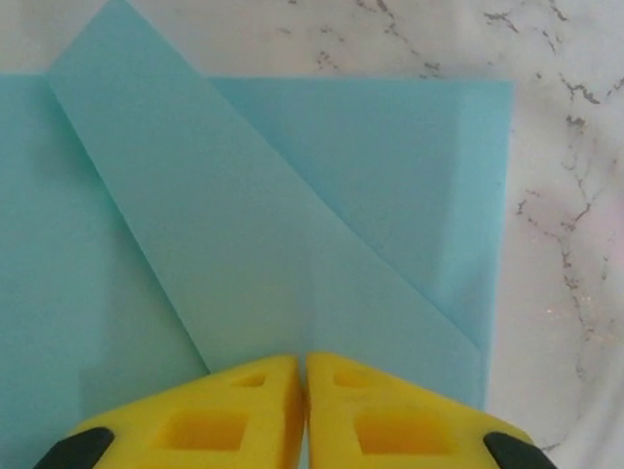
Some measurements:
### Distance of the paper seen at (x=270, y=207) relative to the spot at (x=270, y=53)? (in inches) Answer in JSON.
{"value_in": 0.9}

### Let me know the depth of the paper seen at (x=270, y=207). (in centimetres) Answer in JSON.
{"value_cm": 8.3}

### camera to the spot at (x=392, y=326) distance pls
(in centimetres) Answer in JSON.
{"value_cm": 10.2}

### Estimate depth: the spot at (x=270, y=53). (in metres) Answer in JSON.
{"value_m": 0.077}

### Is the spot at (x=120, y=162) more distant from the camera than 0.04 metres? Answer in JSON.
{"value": true}

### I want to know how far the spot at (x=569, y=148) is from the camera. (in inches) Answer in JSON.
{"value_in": 4.7}

